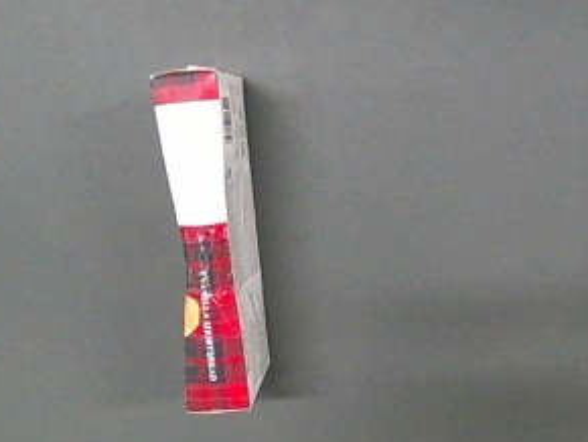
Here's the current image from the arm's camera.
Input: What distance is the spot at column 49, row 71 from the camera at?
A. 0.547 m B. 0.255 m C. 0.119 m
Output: A.
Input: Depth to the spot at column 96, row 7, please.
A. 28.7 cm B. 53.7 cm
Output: B.
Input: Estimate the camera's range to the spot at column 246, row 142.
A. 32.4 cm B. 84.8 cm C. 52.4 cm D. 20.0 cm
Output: C.
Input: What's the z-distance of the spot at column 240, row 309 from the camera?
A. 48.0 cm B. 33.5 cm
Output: A.
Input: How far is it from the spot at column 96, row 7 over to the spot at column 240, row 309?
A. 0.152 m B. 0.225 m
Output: B.
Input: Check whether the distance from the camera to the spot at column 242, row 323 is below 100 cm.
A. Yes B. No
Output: A.
